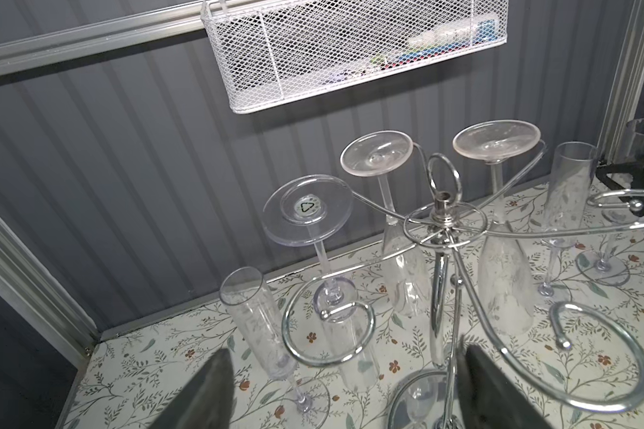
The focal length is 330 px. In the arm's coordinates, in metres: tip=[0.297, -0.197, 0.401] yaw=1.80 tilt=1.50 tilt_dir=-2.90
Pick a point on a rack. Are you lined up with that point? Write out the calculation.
Rack: pixel (304, 45)
Going straight down, the gripper lands: below the image
Gap right in the image ~ -0.042 m
Gap up in the image ~ 0.362 m
Image right, in the arm's axes = (cos(yaw), sin(yaw)) = (cos(1.80), sin(1.80)) = (-0.227, 0.974)
Image up, in the arm's axes = (-sin(yaw), cos(yaw)) = (-0.974, -0.227)
Move = gap right * image right + gap up * image up = -0.042 * (-0.227, 0.974) + 0.362 * (-0.974, -0.227) = (-0.343, -0.123) m
Goal = tip + move = (0.297, -0.197) + (-0.343, -0.123) = (-0.046, -0.320) m
Length of the move = sqrt((-0.343)**2 + (-0.123)**2) = 0.364 m
Lined up (within 0.02 m)? 0.364 >= 0.02, so no
